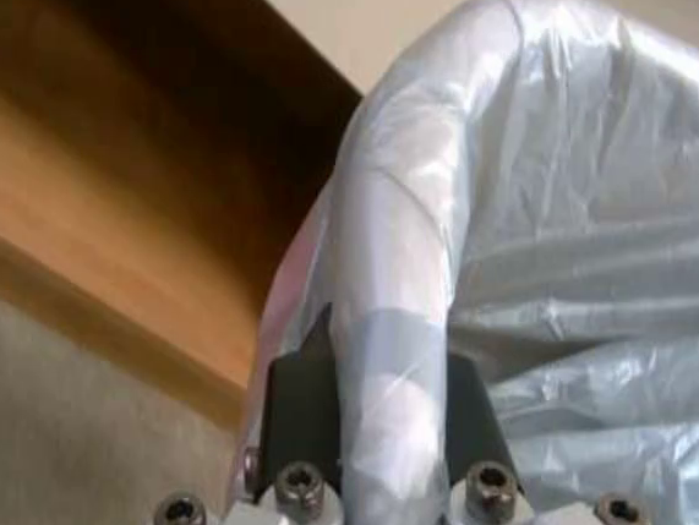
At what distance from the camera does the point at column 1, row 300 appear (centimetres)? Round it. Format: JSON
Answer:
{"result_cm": 41}
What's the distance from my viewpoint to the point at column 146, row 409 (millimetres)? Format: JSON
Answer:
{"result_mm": 456}
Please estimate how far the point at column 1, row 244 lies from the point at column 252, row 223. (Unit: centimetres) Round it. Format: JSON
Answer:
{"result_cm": 22}
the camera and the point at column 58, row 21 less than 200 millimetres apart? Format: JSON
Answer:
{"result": false}
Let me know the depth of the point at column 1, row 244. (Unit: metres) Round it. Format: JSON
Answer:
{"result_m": 0.36}
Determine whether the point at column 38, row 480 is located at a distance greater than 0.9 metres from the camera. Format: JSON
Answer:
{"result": false}
